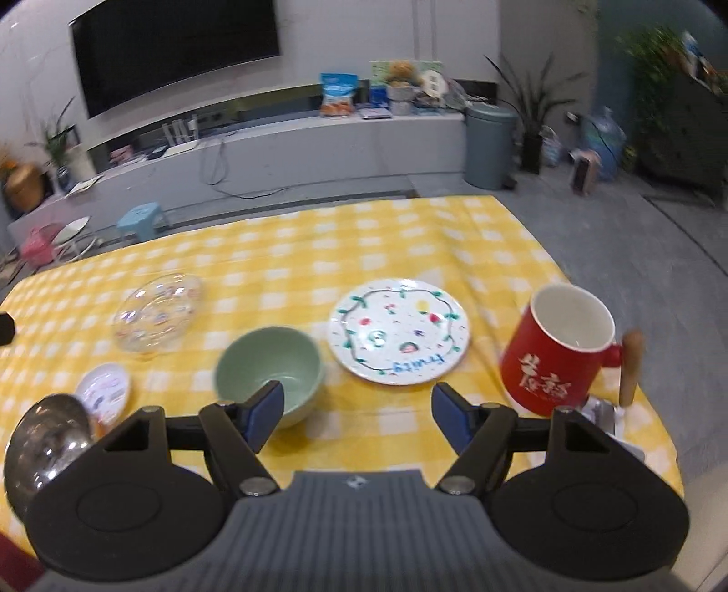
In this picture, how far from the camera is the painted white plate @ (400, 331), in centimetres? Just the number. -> 35.7
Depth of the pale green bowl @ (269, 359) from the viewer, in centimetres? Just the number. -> 31.6
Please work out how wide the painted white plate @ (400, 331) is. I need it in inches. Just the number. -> 5.8
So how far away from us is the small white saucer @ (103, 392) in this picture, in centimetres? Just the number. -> 31.4
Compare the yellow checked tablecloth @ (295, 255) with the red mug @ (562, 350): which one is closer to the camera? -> red mug
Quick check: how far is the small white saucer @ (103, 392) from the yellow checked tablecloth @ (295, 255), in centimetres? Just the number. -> 32.4
